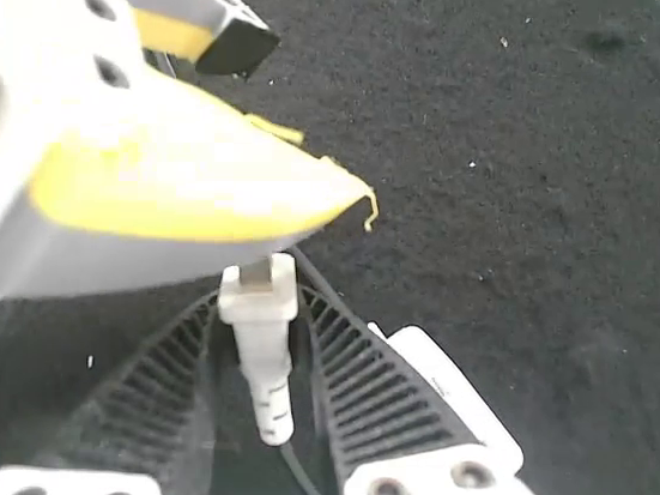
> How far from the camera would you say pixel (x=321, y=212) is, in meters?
0.087 metres
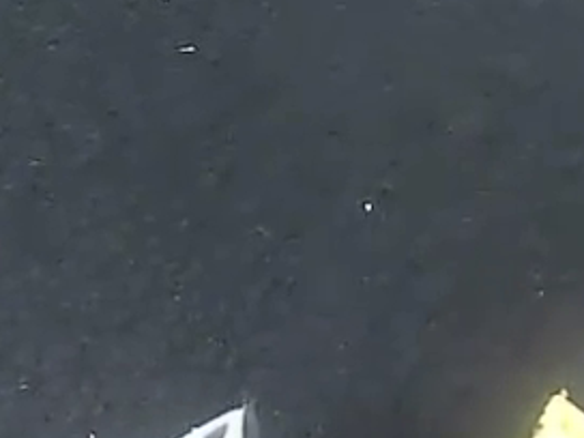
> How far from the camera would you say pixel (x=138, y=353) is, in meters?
0.209 metres
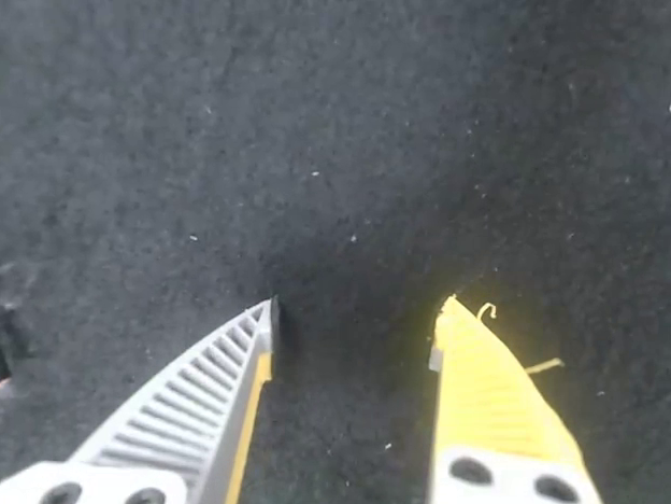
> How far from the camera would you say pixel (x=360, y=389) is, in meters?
0.127 metres
